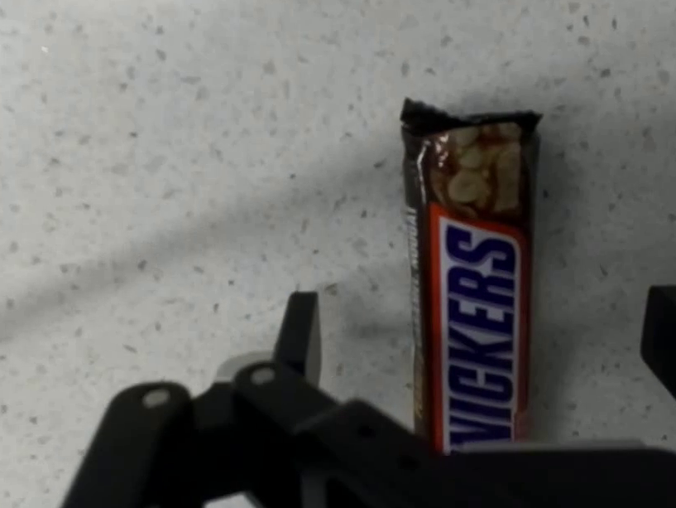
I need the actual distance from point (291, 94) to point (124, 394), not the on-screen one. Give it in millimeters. About 83 millimeters.
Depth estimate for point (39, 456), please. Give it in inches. Depth: 7.4 inches.
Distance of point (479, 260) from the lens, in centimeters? Depth: 14.5 centimeters.
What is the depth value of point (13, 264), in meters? 0.170 meters.
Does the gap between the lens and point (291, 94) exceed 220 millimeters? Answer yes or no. No
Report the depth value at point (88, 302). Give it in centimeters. It's 17.2 centimeters away.
